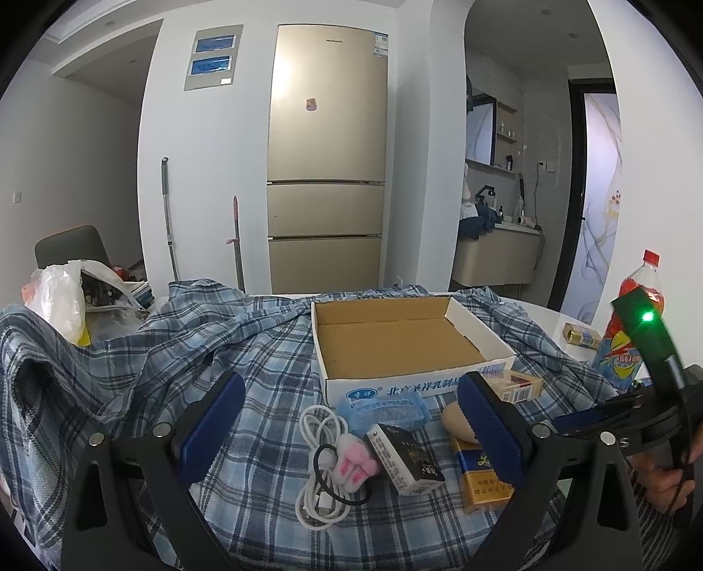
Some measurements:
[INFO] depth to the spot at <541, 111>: 140.7 cm
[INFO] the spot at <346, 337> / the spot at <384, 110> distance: 110.4 cm
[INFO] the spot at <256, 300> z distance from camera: 47.4 cm
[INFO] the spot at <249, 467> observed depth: 18.2 cm
